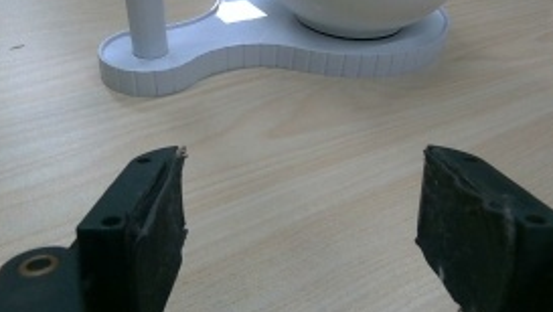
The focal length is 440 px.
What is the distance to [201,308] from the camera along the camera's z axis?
144mm

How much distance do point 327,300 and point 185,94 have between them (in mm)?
142

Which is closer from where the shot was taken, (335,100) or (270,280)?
(270,280)

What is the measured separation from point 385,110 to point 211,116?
96 mm

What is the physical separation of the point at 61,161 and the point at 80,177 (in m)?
0.015

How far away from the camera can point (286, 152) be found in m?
0.210

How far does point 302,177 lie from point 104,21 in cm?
20.7

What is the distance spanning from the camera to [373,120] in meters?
0.237

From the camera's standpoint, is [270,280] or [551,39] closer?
[270,280]

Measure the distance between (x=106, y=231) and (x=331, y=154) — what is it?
15.4cm

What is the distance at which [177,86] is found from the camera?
0.242 metres

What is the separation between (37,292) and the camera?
6.0 centimetres

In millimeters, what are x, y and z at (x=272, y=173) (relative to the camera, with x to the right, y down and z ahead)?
(-2, 8, 199)

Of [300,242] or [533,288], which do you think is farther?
[300,242]

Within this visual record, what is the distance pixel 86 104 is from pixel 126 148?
0.047 m

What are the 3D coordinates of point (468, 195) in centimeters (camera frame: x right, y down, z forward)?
(3.5, 0.7, 8.1)

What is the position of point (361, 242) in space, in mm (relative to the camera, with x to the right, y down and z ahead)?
(33, 33, 172)

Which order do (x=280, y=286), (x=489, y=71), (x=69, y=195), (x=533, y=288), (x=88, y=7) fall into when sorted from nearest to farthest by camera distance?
(x=533, y=288), (x=280, y=286), (x=69, y=195), (x=489, y=71), (x=88, y=7)

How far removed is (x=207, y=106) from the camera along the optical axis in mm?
236

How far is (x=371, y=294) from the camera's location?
15.4cm

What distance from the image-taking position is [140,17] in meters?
0.231

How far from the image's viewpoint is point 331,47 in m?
0.268

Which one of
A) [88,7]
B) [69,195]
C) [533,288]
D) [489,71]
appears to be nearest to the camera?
[533,288]
